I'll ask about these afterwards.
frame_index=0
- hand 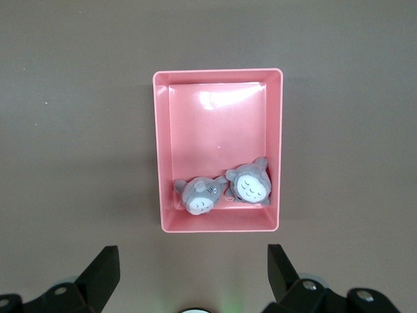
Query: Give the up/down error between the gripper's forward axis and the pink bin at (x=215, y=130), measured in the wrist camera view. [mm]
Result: up by 72
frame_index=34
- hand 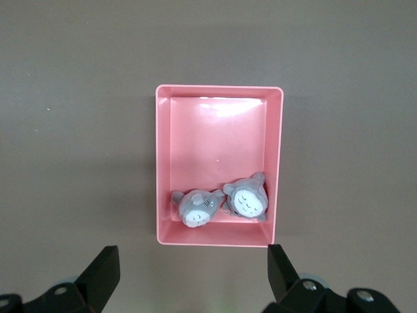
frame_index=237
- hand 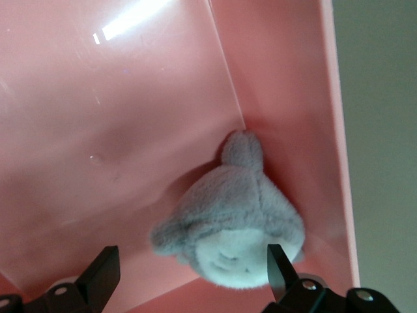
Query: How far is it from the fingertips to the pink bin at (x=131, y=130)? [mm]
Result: 91
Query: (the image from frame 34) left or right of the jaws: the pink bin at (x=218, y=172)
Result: right
